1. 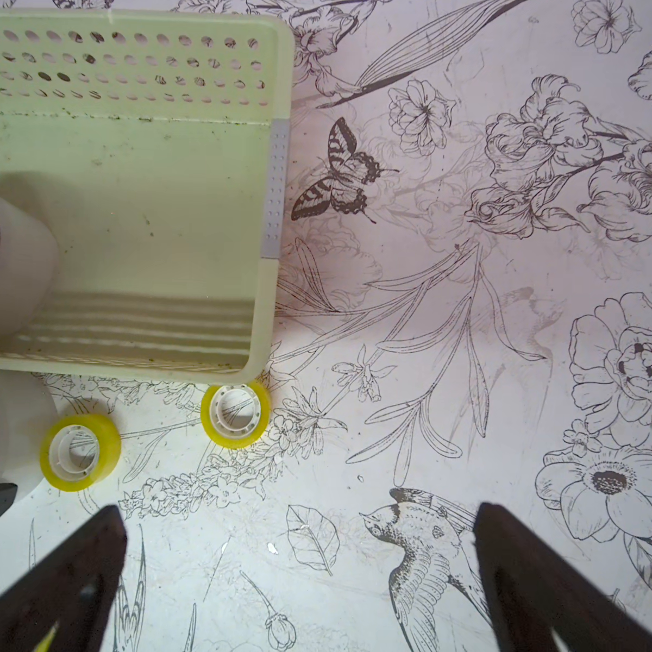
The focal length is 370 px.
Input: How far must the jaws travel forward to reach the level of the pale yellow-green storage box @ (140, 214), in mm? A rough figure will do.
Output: 235
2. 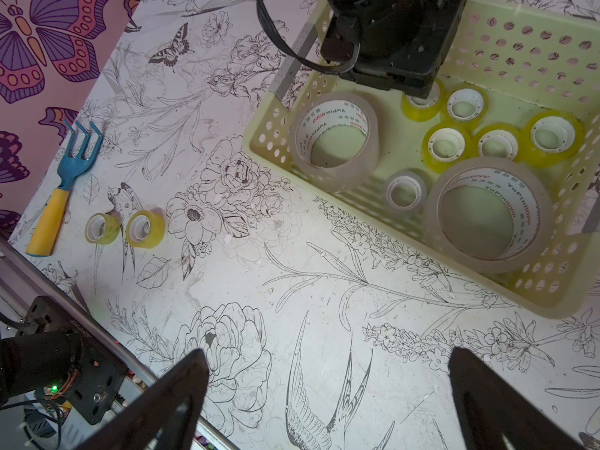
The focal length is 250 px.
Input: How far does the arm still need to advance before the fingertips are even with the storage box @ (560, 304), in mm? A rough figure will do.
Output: 64
